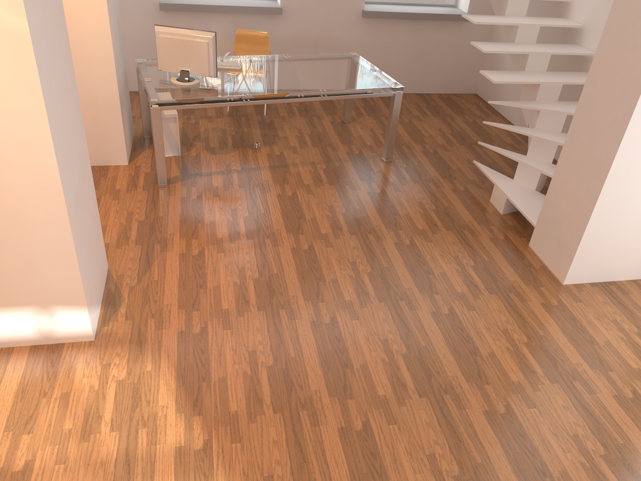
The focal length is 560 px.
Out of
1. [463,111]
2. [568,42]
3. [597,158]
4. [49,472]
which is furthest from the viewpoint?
[463,111]

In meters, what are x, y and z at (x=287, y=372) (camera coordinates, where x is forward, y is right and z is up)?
(3.10, -0.18, -0.74)

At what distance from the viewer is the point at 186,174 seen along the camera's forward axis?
16.2 ft

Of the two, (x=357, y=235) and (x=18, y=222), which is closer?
(x=18, y=222)

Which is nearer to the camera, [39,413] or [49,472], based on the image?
[49,472]

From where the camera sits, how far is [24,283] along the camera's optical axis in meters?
2.89

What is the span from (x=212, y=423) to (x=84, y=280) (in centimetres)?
105

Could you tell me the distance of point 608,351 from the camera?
345 centimetres

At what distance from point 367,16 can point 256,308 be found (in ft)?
14.2

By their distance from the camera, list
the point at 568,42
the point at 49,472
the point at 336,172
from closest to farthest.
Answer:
the point at 49,472, the point at 336,172, the point at 568,42

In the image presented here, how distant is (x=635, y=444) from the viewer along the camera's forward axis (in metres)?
2.88

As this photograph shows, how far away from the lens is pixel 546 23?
5.24m

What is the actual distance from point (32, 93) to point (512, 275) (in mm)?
3229

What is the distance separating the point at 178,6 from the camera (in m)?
6.02

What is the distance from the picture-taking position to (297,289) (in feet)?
12.2

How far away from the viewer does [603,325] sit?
3648 millimetres

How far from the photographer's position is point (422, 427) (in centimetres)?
286

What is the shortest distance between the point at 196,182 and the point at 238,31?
6.88 ft

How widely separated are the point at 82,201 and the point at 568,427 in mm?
2891

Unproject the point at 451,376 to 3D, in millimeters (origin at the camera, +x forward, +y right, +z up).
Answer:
(3172, 746, -778)

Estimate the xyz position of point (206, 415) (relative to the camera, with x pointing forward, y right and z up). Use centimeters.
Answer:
(283, -58, -89)

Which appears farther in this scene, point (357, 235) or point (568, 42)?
point (568, 42)

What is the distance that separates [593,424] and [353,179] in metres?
2.87
